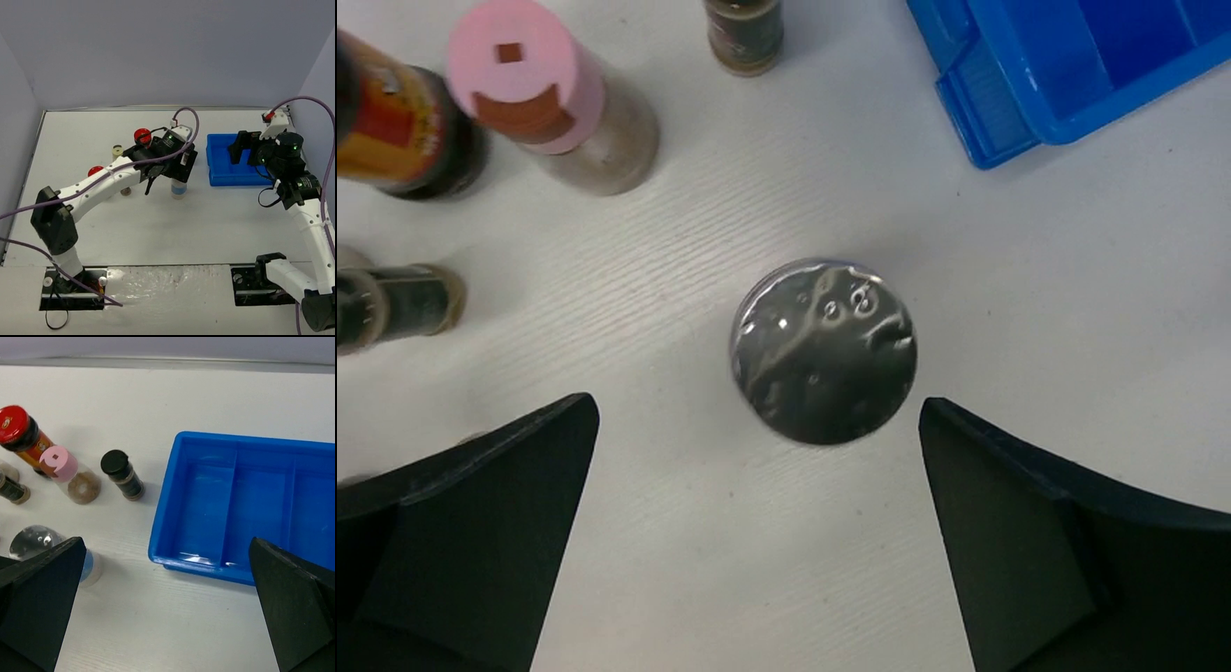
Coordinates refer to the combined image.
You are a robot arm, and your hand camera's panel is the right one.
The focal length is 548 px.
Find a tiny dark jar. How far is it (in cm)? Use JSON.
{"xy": [395, 301], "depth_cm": 24.6}
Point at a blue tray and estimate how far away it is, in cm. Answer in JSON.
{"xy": [1120, 58], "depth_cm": 27.8}
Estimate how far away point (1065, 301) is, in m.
0.311
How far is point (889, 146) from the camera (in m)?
0.298
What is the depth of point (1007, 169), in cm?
30.1
